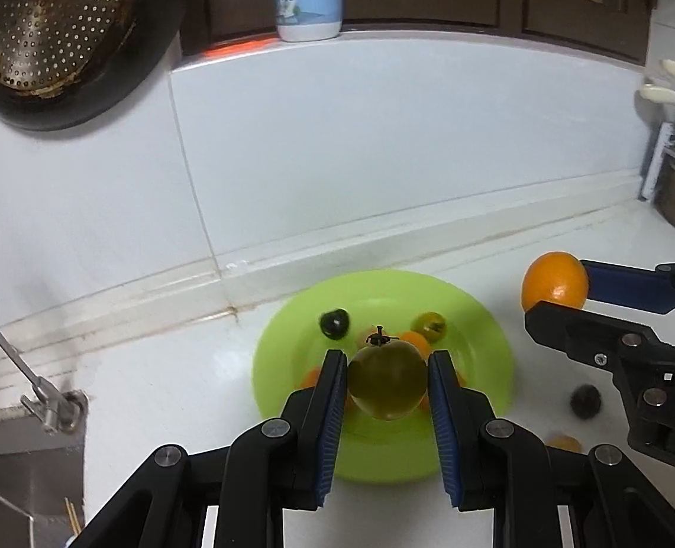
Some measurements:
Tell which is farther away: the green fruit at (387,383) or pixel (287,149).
Pixel (287,149)
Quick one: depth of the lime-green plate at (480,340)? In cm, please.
About 29.6 centimeters
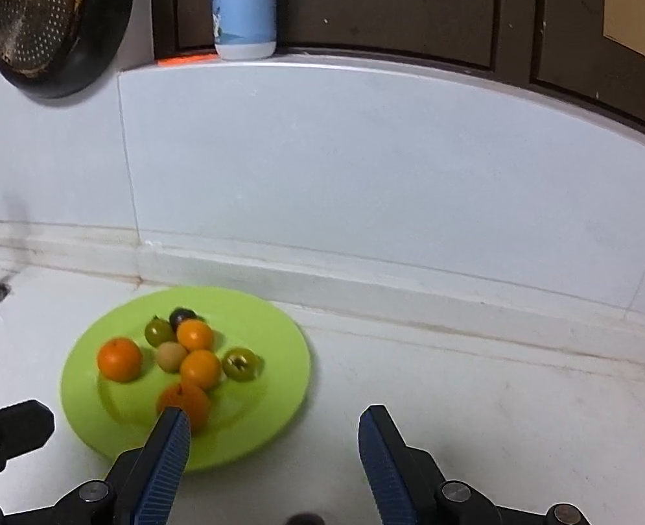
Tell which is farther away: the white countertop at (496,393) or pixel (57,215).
Pixel (57,215)
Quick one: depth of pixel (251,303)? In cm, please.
About 38.9 centimeters
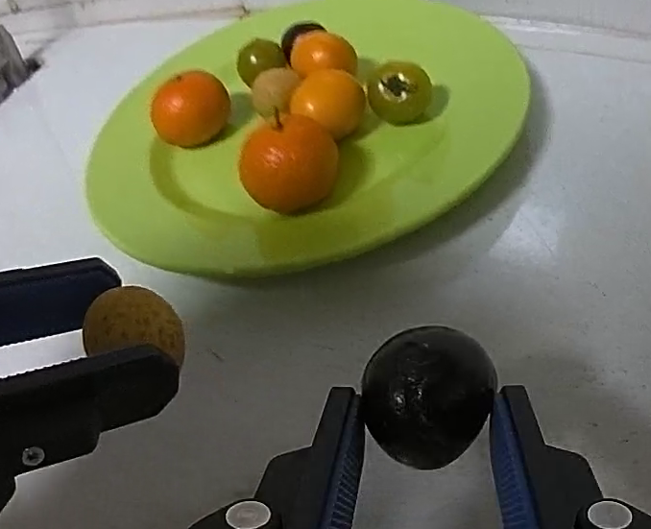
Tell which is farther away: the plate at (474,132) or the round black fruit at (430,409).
The plate
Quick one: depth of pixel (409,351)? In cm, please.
About 11.4 centimeters
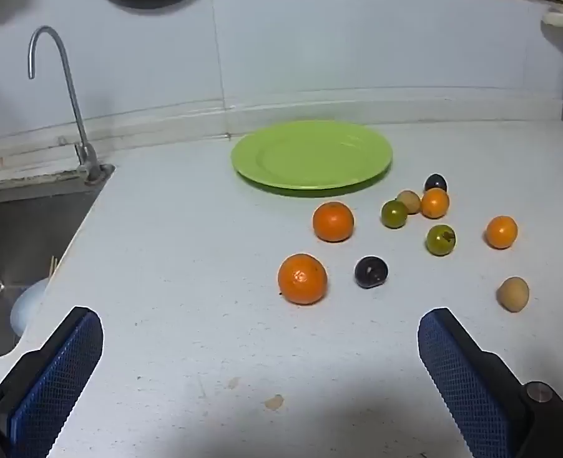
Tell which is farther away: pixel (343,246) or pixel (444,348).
Pixel (343,246)
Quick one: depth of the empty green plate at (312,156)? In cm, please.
About 52.5 centimeters
